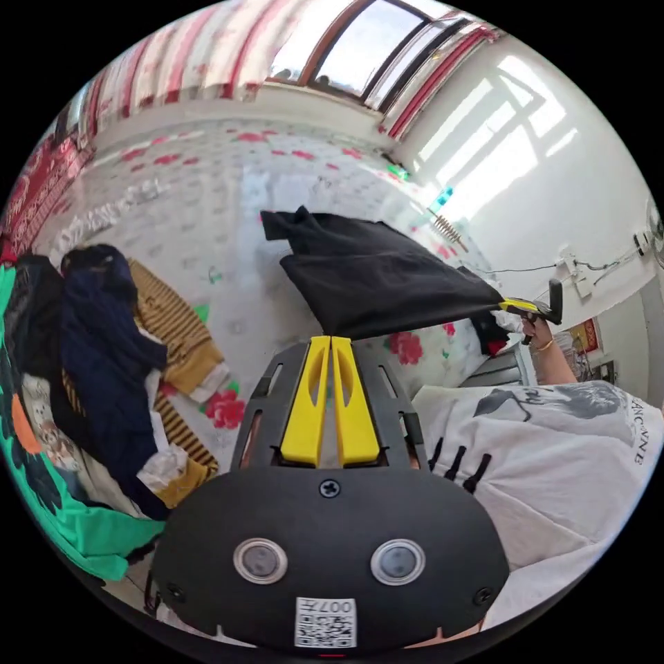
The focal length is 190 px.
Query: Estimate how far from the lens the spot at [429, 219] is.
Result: around 112.6 centimeters
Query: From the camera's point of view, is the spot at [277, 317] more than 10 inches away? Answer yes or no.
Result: yes
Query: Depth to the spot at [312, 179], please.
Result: around 77.2 centimeters
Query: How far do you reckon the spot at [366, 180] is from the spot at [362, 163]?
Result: around 38.1 centimeters
